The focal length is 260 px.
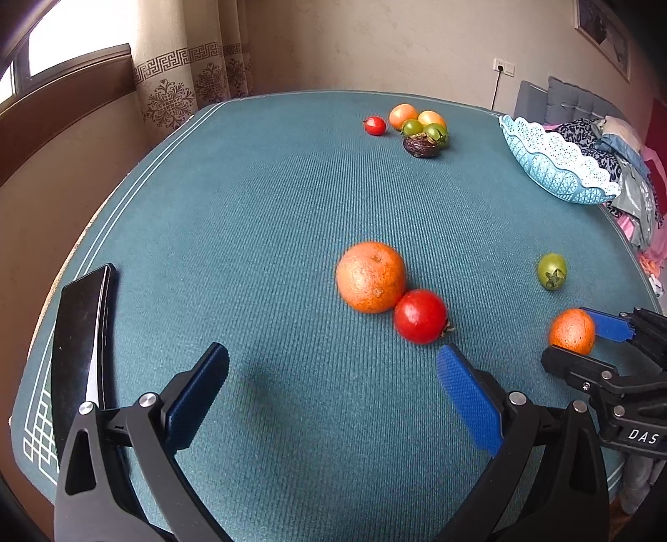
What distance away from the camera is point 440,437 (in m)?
0.10

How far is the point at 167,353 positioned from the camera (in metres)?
0.12

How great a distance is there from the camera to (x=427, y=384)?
120 millimetres

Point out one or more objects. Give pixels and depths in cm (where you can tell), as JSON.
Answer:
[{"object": "red tomato", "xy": [420, 316], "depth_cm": 12.0}, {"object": "larger orange", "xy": [369, 277], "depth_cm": 12.6}, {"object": "dark phone", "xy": [81, 355]}]

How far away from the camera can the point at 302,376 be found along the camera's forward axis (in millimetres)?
122

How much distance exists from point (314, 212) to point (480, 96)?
1732 mm

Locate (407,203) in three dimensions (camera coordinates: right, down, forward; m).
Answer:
(0.065, -0.060, 0.206)

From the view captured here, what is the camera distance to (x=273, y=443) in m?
0.10

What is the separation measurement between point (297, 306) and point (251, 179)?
0.479 ft

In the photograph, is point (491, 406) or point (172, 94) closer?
point (491, 406)

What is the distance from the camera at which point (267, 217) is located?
0.632ft

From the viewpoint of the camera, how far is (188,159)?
0.27 meters

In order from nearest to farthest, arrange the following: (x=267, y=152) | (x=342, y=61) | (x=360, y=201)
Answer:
(x=360, y=201) < (x=267, y=152) < (x=342, y=61)

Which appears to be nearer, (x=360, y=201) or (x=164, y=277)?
(x=164, y=277)

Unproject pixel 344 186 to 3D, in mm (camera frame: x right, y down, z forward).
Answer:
(13, -77, 219)

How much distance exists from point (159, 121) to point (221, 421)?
2.260ft

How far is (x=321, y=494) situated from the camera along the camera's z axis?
0.09 meters

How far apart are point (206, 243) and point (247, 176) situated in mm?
91
